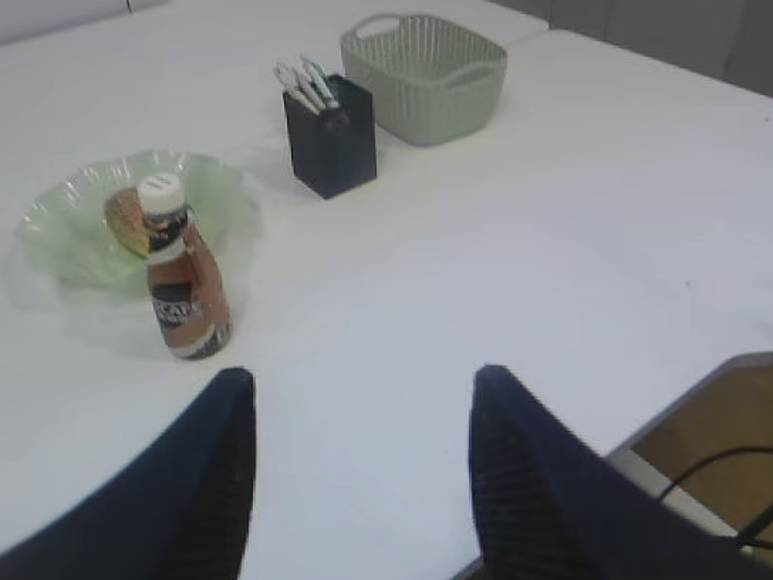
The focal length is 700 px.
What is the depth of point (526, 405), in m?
0.102
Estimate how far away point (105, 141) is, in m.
0.910
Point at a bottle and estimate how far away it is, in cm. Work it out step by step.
Pixel: (184, 273)
Edge pixels: (148, 274), (214, 257)
Apparent span = √((214 − 148)² + (274 − 257)²) = 68 px
Real span ≈ 5.2 cm
Depth = focal length × real span ÷ apparent span = 700 × 5.2 ÷ 68 = 53.5 cm
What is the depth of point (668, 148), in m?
0.803
